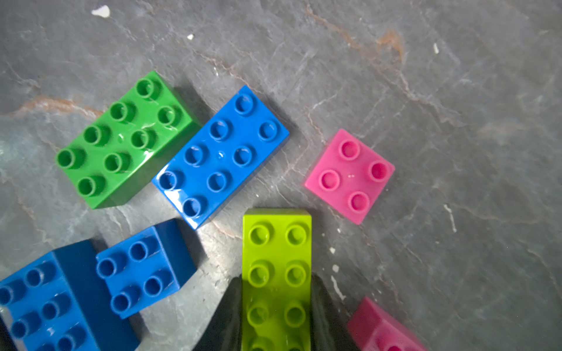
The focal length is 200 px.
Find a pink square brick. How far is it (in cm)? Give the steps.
Position in the image: (349, 175)
Edges: (320, 157), (378, 197)
Size in pixels = √((378 − 320)² + (197 − 157)²) = 70 px
True size ≈ 3.2 cm
Distance from the camera = focal length × true size / size in pixels = 200 × 3.2 / 70 = 9.1 cm
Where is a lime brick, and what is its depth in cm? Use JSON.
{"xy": [276, 243], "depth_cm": 8.9}
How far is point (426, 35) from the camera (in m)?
0.115
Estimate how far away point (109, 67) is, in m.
0.117
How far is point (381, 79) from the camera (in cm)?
11.4
